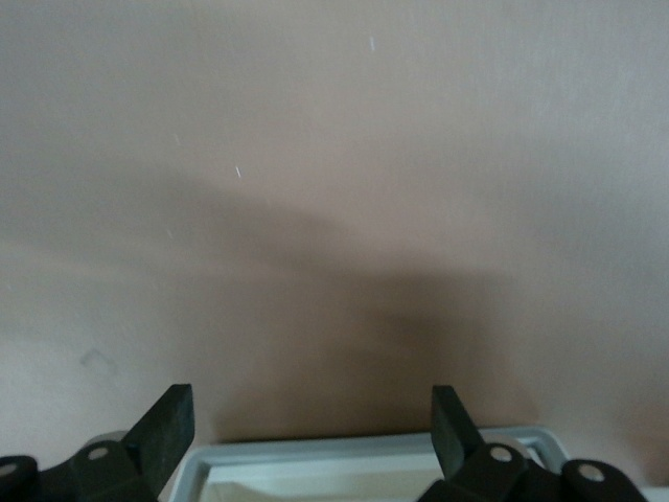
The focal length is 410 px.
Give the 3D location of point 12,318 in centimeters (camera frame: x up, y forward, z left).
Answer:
(-4.2, 27.0, 21.9)

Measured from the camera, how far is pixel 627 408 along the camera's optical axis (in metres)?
0.309

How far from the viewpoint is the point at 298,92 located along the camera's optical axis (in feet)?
0.667

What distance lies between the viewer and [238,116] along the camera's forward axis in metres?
0.209

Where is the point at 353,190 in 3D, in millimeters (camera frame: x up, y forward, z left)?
(36, 228, -9)

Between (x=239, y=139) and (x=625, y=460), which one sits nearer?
(x=239, y=139)

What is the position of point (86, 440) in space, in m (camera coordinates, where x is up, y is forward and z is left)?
(-0.152, 0.329, 0.206)

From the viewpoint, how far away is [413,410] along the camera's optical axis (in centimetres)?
31.1

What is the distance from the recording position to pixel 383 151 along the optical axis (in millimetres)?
217

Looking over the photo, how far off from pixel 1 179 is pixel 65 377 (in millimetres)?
150

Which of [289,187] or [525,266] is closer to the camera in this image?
[289,187]

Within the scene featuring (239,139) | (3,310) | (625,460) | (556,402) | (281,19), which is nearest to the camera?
(281,19)

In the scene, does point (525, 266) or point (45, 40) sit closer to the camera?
point (45, 40)

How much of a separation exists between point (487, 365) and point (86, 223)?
10.99 inches

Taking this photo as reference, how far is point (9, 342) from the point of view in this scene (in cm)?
28.0

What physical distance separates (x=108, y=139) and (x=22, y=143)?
1.84 inches

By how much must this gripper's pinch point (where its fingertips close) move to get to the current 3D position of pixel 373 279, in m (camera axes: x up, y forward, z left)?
(0.047, 0.092, -0.033)

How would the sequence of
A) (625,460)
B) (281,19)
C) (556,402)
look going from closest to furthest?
1. (281,19)
2. (556,402)
3. (625,460)

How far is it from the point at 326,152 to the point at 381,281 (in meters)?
0.089

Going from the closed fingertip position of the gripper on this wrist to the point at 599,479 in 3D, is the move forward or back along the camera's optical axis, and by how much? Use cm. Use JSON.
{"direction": "back", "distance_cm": 7.2}

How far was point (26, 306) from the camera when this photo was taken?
0.265 meters

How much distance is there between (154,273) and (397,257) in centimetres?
15.2

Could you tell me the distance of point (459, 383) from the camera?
0.298m

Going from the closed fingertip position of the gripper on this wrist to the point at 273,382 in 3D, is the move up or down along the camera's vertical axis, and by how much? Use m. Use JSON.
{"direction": "down", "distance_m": 0.031}

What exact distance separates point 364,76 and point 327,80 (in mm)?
18

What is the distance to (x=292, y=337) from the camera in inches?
10.94

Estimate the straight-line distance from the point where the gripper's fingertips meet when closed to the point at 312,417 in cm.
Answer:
16.5
